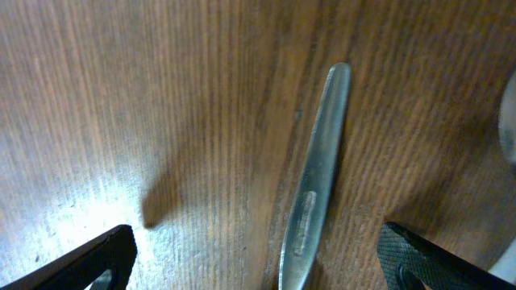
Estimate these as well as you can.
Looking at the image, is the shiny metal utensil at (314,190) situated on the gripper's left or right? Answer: Right
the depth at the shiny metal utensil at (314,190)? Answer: 3.3 in
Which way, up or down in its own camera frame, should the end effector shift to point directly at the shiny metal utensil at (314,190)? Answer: Up
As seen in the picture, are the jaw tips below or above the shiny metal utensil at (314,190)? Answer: Below
